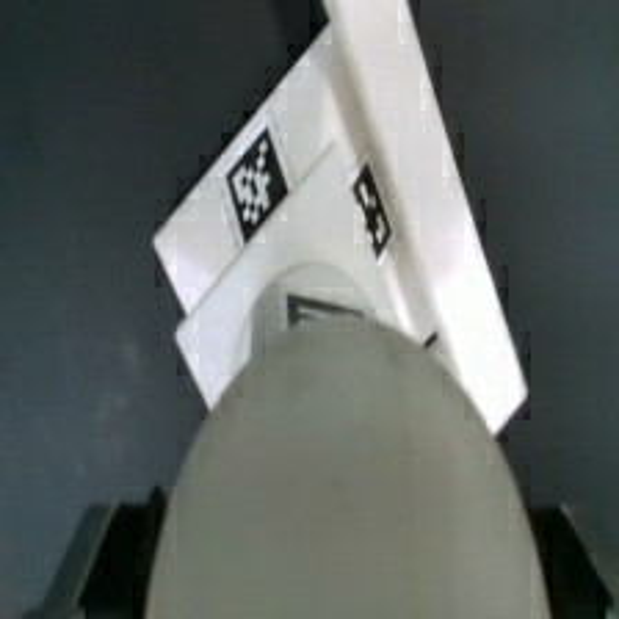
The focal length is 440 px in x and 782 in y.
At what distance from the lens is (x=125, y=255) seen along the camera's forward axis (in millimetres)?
186

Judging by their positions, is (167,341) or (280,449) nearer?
(280,449)

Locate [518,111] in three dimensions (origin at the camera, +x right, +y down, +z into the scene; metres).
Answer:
(0.088, -0.047, 0.188)

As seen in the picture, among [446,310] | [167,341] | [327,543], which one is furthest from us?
[167,341]

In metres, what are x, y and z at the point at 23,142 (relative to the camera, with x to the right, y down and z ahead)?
(-0.117, -0.037, 0.176)

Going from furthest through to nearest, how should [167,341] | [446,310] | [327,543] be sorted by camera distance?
1. [167,341]
2. [446,310]
3. [327,543]

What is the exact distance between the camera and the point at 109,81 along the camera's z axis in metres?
0.175

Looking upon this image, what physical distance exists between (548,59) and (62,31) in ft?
0.649

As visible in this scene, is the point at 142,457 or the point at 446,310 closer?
the point at 446,310

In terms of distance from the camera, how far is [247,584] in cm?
6.3

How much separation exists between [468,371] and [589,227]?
76 mm

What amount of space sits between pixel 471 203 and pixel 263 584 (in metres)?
0.158

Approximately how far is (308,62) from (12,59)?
11.6 cm

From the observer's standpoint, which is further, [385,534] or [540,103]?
[540,103]

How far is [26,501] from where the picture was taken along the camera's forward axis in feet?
0.659

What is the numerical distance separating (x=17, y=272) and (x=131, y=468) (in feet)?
0.219

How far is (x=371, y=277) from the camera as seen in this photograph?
134 millimetres

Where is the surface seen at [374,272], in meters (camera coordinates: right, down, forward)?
(0.019, -0.006, 0.133)

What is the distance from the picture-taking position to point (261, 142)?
174mm

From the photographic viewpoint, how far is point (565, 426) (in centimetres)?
21.3

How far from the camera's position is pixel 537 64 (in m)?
0.185

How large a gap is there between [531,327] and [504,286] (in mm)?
19

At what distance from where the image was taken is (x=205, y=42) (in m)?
0.175
